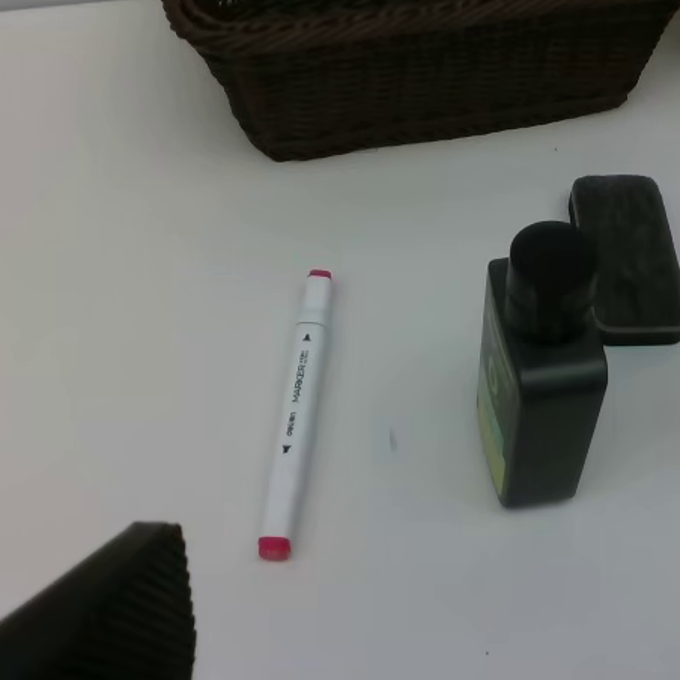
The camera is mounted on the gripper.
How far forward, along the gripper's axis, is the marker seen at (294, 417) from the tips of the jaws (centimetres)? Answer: About 26 cm.
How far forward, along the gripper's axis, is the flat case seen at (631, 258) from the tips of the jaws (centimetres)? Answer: About 35 cm.
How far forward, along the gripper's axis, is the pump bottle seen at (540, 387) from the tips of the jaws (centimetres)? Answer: About 19 cm.
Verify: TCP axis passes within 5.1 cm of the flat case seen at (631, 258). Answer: No
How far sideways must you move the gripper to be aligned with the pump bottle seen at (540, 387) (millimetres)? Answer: Just about 23 mm right.
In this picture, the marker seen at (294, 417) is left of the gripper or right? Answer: Looks like left.
